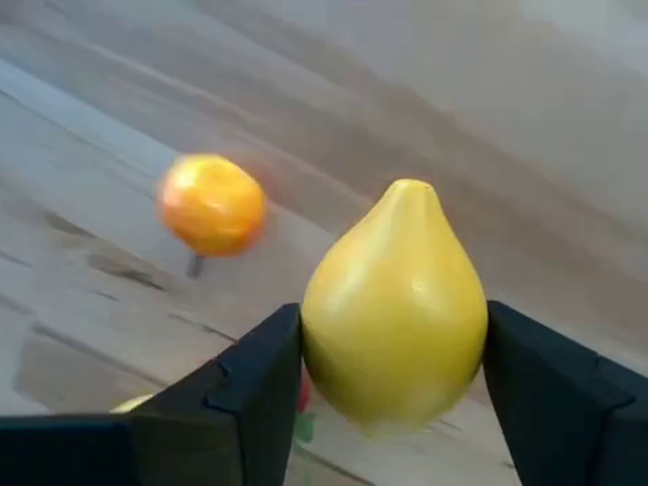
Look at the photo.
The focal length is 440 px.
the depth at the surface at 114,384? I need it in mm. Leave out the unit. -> 190
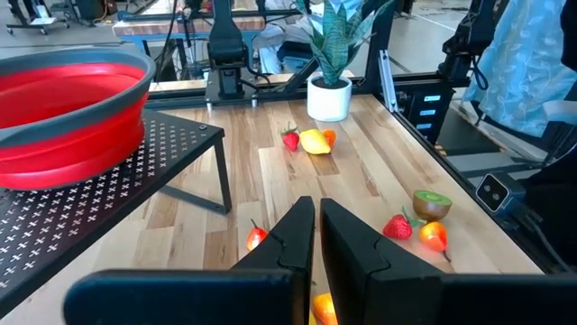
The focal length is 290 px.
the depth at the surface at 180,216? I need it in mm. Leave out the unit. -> 428
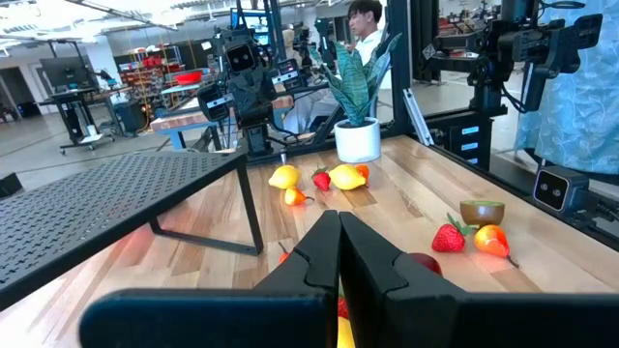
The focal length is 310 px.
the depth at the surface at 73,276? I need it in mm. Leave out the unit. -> 433
